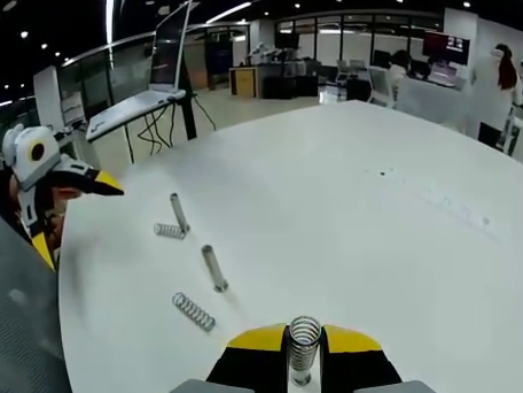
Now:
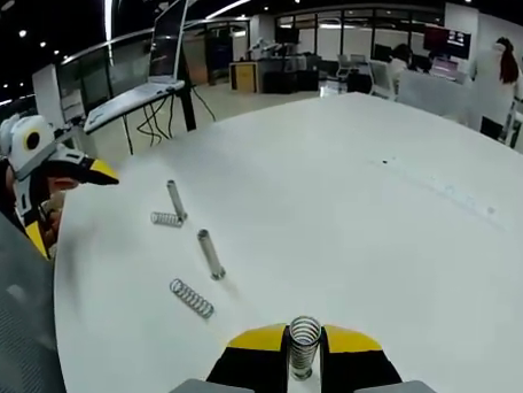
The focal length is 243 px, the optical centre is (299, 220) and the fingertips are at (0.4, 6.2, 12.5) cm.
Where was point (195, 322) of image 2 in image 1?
[197, 334]
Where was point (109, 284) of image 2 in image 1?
[113, 294]
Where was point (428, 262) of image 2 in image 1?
[423, 273]
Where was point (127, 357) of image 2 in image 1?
[132, 367]
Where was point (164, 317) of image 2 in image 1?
[166, 328]
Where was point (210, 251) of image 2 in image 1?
[213, 264]
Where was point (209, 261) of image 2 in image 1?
[212, 274]
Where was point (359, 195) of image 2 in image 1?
[357, 207]
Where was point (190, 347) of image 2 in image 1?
[192, 358]
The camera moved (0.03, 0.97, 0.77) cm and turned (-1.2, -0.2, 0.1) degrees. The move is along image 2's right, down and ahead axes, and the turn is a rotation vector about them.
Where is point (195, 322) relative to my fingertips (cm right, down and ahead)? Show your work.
Match in image 1: (197, 334)
Lens distortion: too large to triangulate
Estimated depth ~ 19.5 cm
Right of the camera ~ -9.6 cm
Down from the camera ~ 9.3 cm
From the fingertips = (right, down, depth) - fingertips = (-9.6, 9.3, 19.5) - (0.4, 6.2, 12.5) = (-10.0, 3.1, 7.0) cm
Between the fingers? no
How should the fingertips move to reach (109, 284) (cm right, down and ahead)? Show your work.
Match in image 1: (113, 294)
Lens distortion: too large to triangulate
Estimated depth ~ 21.7 cm
Right of the camera ~ -22.8 cm
Down from the camera ~ 7.6 cm
From the fingertips = (right, down, depth) - fingertips = (-22.8, 7.6, 21.7) - (0.4, 6.2, 12.5) = (-23.2, 1.4, 9.2) cm
Between the fingers? no
